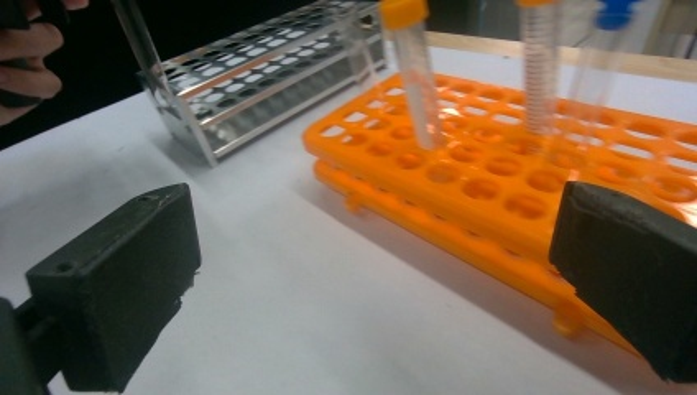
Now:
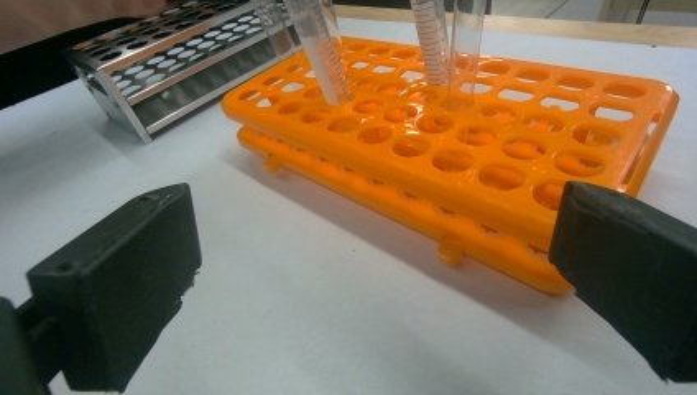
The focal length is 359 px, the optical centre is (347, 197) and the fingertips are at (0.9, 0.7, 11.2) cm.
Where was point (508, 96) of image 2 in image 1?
[623, 152]
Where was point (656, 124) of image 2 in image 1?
out of view
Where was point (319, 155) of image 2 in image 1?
[405, 198]
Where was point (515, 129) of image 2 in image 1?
[638, 190]
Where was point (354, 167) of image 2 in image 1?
[443, 214]
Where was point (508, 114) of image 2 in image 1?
[627, 174]
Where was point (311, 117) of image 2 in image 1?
[392, 157]
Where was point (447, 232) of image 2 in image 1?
[561, 299]
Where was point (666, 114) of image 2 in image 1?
out of view
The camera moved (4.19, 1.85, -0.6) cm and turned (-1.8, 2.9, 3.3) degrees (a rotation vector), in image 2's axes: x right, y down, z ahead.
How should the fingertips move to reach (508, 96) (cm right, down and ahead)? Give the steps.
Match in image 1: (623, 152)
Lens distortion: small
Without the rotation = (623, 152) rotated by (1.8, -2.9, -3.3) degrees = (593, 128)
Parallax in x = 593 - 508 = 85 px
Pixels from centre = 593 - 347 = 246 px
Depth = (focal length × move right - pixels from centre × move ahead) / parallax = (359 × 4.19 - 246 × (-0.6)) / 85 = (1504.21 - (-147.6)) / 85 = 1651.81 / 85 = 19.4 cm
Right of the camera = (x - centre x) × depth / focal length = (508 - 347) × 19.4 / 359 = 8.7 cm
Down from the camera = (y - centre y) × depth / focal length = (96 - 197) × 19.4 / 359 = -5.5 cm
Offset = (right, down, depth) - fingertips = (8.7, -5.5, 19.4) - (0.9, 0.7, 11.2) = (7.8, -6.2, 8.2) cm
Is that point where the fingertips would close? no
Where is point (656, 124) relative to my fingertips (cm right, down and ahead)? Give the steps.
Match in image 1: out of view, so can't triangulate
Estimated depth ≈ 16.1 cm
Right of the camera = (x - centre x) × depth / focal length = (656 - 347) × 16.1 / 359 = 13.9 cm
Down from the camera = (y - centre y) × depth / focal length = (124 - 197) × 16.1 / 359 = -3.3 cm
Offset = (right, down, depth) - fingertips = (13.9, -3.3, 16.1) - (0.9, 0.7, 11.2) = (13.0, -4.0, 4.9) cm
Is that point where the fingertips would close? no
